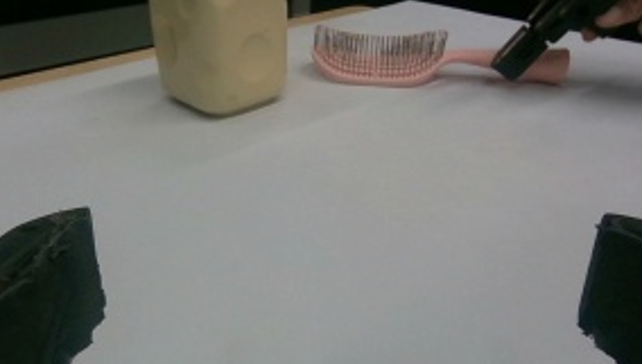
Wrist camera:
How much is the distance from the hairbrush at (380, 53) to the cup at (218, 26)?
about 6.3 in
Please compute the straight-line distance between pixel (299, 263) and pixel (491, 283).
about 3.4 in
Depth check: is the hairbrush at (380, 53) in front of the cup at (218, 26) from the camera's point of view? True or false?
false
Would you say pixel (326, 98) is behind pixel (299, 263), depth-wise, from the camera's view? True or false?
true
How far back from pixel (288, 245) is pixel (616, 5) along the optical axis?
about 5.5 in
